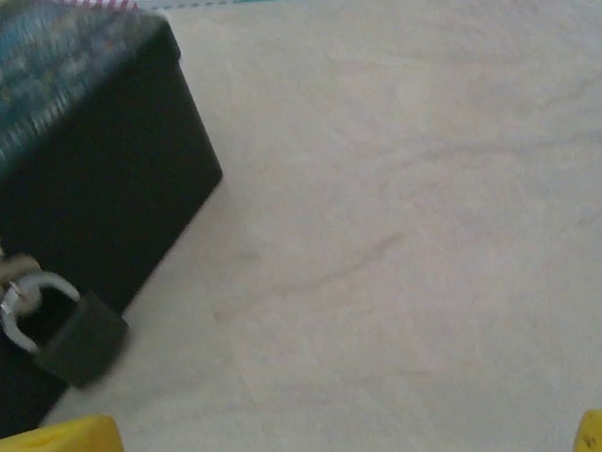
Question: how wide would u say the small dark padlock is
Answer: Approximately 2.9 cm.

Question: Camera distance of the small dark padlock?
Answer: Approximately 17.6 cm.

